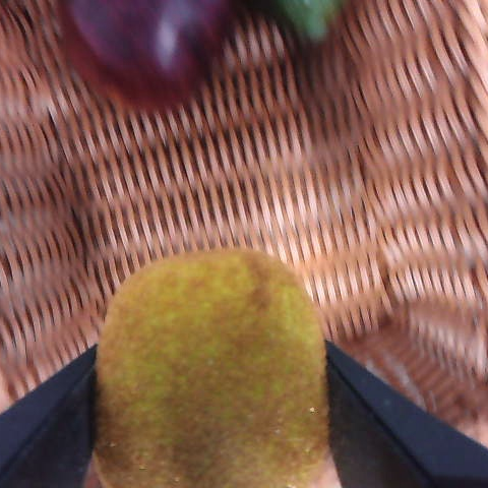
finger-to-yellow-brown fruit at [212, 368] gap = 1.1 inches
